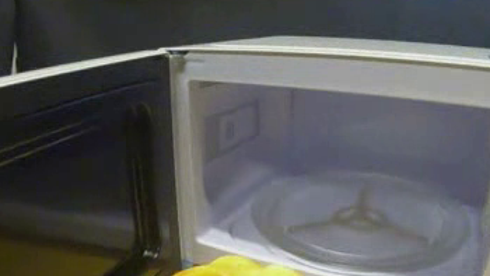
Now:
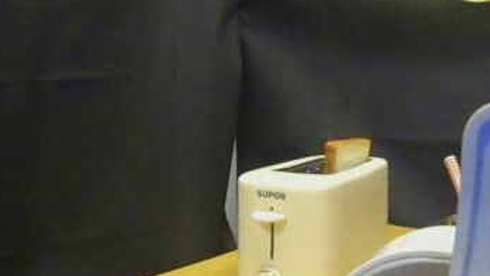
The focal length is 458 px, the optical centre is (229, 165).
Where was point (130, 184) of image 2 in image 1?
out of view
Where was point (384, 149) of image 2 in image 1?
hidden
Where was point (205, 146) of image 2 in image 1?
out of view
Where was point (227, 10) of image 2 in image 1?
out of view
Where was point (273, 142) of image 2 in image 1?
hidden
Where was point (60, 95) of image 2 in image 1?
out of view
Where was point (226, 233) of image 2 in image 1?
hidden
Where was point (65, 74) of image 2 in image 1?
out of view
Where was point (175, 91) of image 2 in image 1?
out of view
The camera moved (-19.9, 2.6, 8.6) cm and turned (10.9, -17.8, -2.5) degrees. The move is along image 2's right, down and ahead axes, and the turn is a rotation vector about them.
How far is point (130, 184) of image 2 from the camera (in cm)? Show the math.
Same point in image 1: out of view, so can't triangulate
Depth ≈ 90.5 cm
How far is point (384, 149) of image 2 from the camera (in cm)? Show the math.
Same point in image 1: hidden, so can't triangulate
Depth ≈ 82.3 cm
